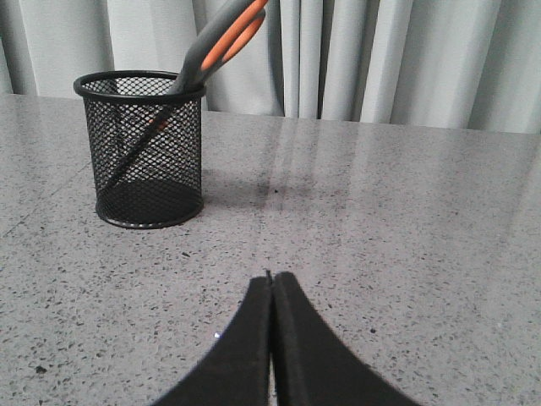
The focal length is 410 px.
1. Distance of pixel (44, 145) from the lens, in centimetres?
about 43.3 centimetres
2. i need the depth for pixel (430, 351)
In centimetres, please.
about 21.2 centimetres
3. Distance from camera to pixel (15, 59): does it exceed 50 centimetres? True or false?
true
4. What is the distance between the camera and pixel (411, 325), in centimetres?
about 22.8 centimetres
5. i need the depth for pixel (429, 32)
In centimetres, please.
about 57.6 centimetres
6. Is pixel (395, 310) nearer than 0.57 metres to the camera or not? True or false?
true
